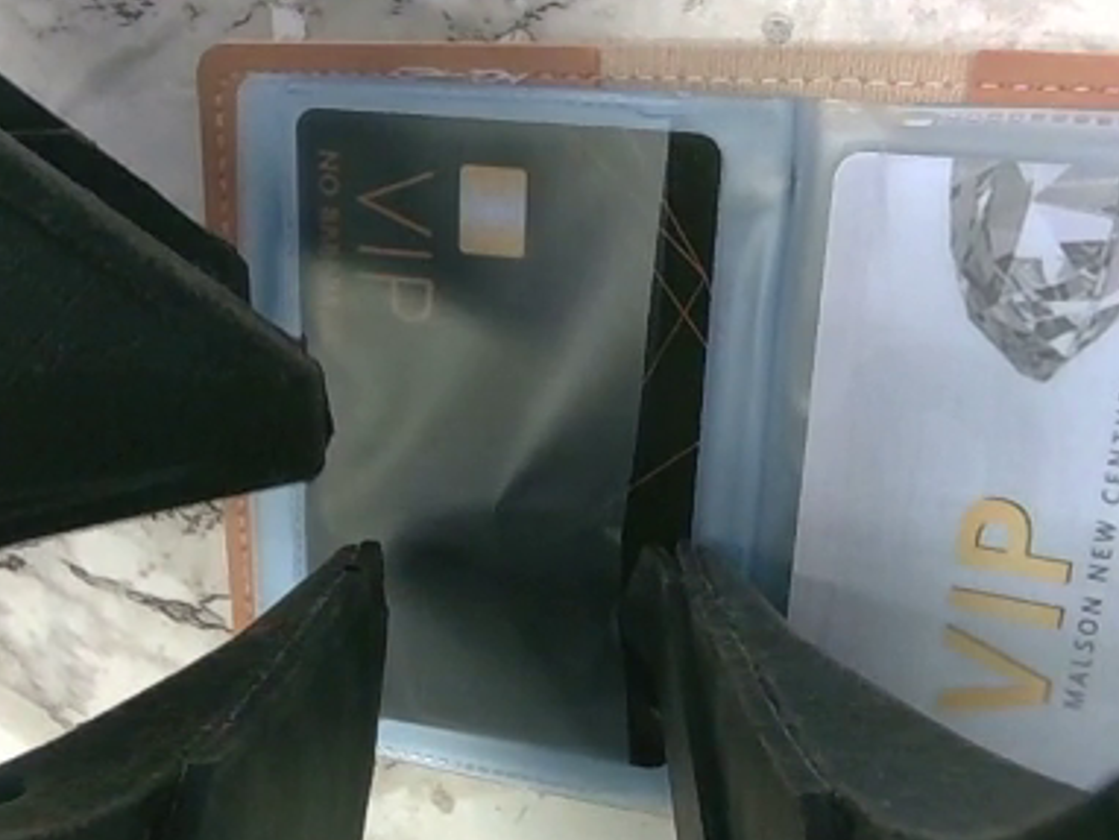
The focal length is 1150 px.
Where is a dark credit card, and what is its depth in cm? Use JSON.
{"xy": [508, 273], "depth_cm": 14.5}
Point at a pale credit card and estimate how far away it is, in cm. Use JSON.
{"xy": [1094, 390], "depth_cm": 12.1}
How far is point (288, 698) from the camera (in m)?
0.098
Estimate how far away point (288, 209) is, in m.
0.154
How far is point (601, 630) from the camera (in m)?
0.154
